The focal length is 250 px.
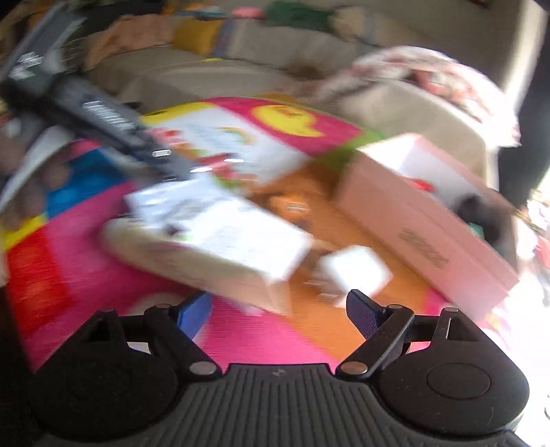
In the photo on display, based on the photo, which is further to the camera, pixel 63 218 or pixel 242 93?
pixel 242 93

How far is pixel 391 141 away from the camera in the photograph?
26.0 cm

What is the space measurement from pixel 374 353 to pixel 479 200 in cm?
33.7

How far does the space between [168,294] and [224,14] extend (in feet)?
5.47

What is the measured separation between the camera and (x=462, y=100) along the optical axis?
374mm

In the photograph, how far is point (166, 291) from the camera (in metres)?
0.16

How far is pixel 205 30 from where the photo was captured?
3.783 feet

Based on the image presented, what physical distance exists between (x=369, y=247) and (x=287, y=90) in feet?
2.28

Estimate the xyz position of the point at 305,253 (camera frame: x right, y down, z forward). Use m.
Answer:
(0.022, 0.018, 0.208)

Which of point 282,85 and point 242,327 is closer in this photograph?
point 242,327

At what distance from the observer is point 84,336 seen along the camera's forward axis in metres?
0.06

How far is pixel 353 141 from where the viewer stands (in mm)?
407

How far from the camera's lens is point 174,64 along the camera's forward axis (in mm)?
967

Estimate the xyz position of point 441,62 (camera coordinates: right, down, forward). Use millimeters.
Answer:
(326, -335, 348)

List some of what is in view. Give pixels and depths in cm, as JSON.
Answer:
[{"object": "small white cube", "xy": [354, 272], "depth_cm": 17.7}, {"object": "white flat box", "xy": [220, 237], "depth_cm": 16.3}, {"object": "pink box", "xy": [426, 220], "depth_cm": 19.4}]

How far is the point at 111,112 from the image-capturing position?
0.411 feet

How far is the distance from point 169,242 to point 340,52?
1177mm

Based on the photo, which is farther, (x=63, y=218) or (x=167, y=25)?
(x=167, y=25)
